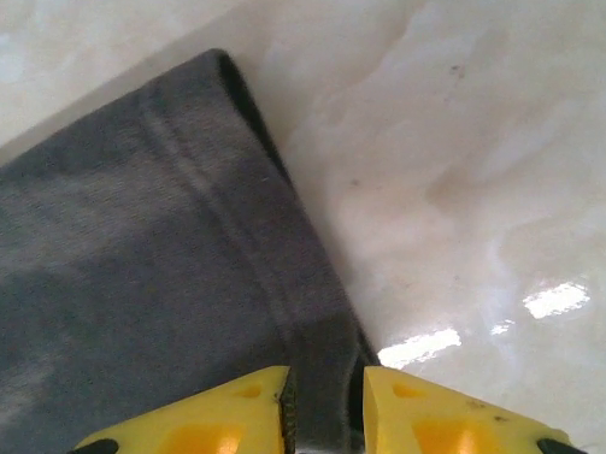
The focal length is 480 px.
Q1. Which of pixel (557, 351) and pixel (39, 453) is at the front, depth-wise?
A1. Pixel (557, 351).

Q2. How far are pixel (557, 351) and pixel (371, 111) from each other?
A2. 87 millimeters.

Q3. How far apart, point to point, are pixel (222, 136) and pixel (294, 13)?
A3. 37 millimeters.

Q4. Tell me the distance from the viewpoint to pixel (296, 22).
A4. 121 millimeters.

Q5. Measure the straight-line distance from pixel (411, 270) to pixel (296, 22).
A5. 74 millimeters.

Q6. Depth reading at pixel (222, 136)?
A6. 126 millimeters.

